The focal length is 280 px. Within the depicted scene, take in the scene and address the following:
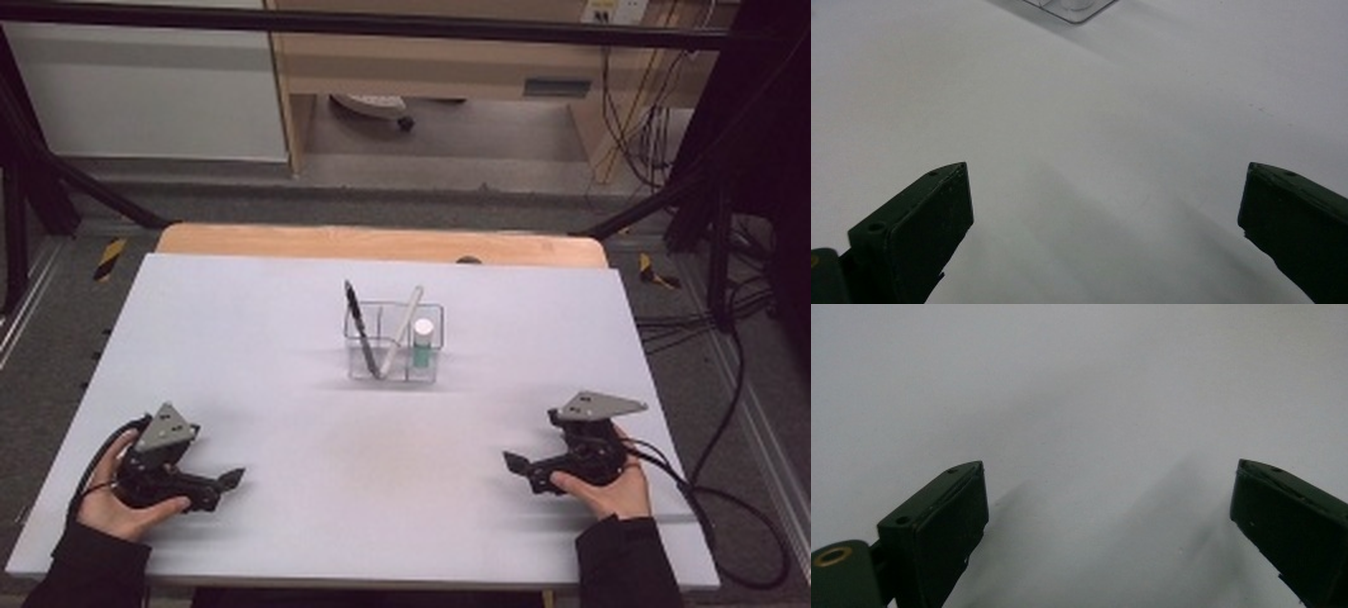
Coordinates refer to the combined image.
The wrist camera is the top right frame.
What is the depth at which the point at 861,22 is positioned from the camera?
0.248 metres

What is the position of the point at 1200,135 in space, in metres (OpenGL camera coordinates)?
(0.063, 0.008, -0.143)

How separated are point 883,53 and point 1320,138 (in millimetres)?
293

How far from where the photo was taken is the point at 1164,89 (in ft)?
0.533

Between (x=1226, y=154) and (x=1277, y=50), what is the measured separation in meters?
0.090

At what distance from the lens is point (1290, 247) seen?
7.2cm

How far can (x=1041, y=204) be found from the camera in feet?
0.430

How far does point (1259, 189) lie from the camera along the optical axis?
0.079 meters

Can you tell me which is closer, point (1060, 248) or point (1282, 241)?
point (1282, 241)

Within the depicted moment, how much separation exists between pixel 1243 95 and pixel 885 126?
8.45 inches

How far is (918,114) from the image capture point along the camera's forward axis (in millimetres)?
173

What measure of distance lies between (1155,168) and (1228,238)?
4.3cm

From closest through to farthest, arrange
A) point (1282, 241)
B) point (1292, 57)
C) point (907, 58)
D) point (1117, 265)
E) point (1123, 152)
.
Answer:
point (1282, 241)
point (1117, 265)
point (1123, 152)
point (1292, 57)
point (907, 58)

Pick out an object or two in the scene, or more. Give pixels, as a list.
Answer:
- organiser (1074, 9)

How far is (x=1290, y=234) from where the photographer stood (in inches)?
2.80

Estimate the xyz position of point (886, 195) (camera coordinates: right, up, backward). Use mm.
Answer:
(-100, -23, -142)

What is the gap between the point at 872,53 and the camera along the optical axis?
8.55 inches

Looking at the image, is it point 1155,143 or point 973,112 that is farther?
point 973,112
